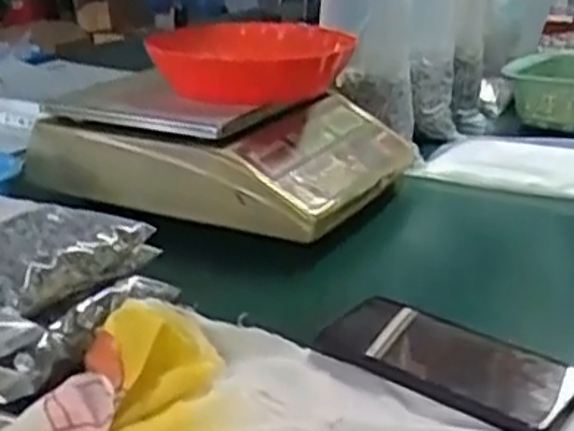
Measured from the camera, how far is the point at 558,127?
1.063 meters

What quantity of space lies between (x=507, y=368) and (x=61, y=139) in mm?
476

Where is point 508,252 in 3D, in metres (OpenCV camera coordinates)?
(0.234, 0.039, 0.927)

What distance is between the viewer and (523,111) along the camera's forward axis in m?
1.123

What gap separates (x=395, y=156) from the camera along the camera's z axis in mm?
904

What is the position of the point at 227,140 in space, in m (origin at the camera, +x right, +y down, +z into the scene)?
(-0.052, -0.065, 0.750)

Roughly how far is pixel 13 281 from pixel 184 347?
4.49 inches

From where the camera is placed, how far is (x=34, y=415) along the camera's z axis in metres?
0.448

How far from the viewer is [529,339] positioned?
1014mm

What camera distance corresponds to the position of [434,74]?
1.060 m

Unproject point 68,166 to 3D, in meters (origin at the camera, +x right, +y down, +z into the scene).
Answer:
(-0.209, -0.046, 0.819)

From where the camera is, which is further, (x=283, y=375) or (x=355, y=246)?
(x=355, y=246)

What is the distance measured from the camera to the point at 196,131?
0.744m

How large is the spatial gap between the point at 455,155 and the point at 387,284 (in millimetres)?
167

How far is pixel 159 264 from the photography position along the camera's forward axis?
2.740ft

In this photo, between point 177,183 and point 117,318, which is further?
point 177,183

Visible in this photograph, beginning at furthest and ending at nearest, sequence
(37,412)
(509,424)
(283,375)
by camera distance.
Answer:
(283,375)
(509,424)
(37,412)

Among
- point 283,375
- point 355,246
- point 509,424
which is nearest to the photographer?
point 509,424

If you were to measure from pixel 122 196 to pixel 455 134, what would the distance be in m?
0.454

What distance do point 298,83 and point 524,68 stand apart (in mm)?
428

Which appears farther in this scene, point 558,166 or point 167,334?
point 558,166

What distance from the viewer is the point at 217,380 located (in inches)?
21.60

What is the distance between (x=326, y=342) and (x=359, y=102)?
433 millimetres
